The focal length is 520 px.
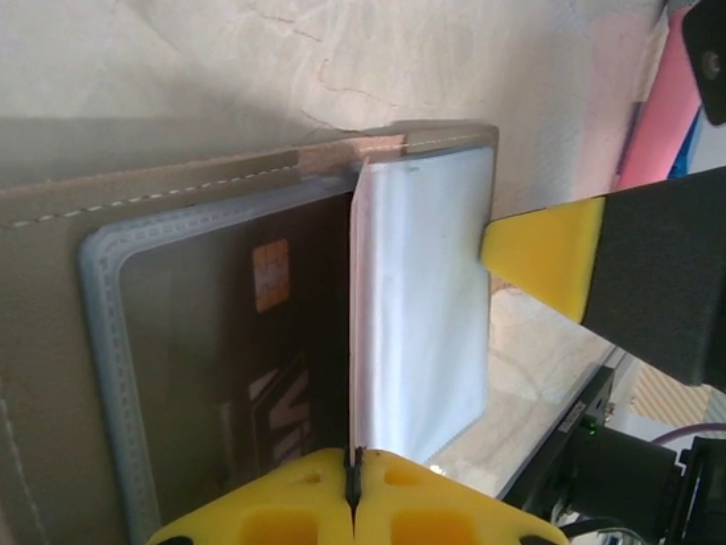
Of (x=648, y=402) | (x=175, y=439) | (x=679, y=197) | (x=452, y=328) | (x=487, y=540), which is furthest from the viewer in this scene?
(x=648, y=402)

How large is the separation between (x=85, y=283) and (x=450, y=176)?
0.100 m

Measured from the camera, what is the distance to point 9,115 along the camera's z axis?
0.065m

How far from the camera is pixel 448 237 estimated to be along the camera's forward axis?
151mm

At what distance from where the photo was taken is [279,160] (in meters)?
0.100

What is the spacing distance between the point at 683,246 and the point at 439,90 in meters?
0.075

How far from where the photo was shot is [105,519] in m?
0.083

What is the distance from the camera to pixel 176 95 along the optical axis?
0.082 metres

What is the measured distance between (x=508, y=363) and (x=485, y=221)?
3.72 inches

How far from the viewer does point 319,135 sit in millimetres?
110

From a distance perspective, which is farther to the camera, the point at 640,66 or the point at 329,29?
the point at 640,66

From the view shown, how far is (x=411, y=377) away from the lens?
5.75 inches

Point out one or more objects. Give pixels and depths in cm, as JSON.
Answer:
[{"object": "dark card", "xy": [233, 363], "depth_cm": 9.7}]

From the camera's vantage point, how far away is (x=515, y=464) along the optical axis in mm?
287

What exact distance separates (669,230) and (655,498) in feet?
0.819

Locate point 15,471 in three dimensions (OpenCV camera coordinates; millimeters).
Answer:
(-49, 28, 71)

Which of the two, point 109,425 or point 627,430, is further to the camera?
point 627,430

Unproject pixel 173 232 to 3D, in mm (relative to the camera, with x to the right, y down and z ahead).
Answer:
(-30, -6, 82)
